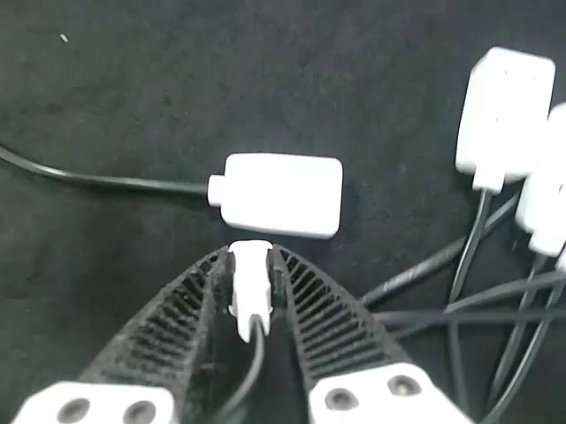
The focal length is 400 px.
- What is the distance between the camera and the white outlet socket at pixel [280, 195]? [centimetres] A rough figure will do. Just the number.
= 17
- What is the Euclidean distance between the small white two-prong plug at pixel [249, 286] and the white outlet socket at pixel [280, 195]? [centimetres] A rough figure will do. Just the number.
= 5
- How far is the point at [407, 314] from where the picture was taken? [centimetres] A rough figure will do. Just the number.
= 18
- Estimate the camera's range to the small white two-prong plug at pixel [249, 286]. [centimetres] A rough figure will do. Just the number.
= 12
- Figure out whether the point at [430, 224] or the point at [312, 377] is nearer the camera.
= point at [312, 377]
